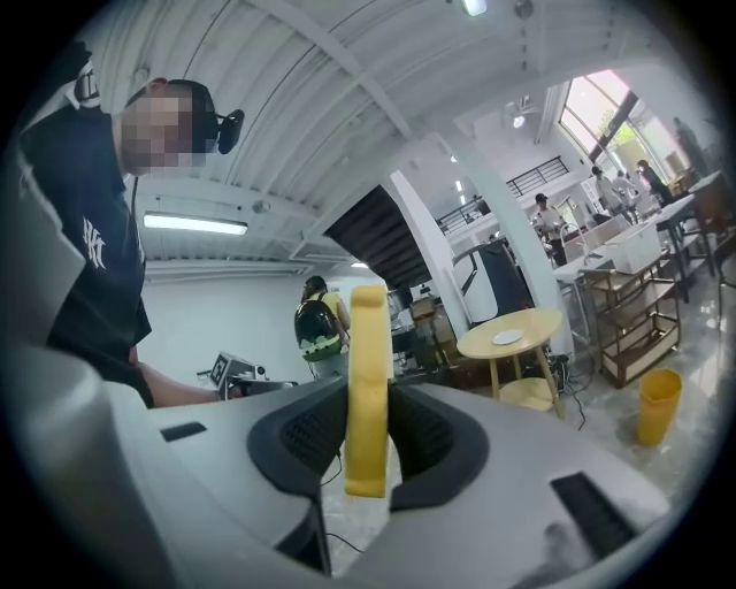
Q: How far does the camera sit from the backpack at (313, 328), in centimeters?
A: 113.0 centimeters
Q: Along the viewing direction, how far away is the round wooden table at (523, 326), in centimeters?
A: 68.4 centimeters
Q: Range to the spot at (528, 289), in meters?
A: 1.433 meters
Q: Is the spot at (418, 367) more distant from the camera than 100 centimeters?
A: Yes
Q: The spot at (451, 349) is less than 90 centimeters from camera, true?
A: No
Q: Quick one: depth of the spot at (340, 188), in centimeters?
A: 210.8 centimeters
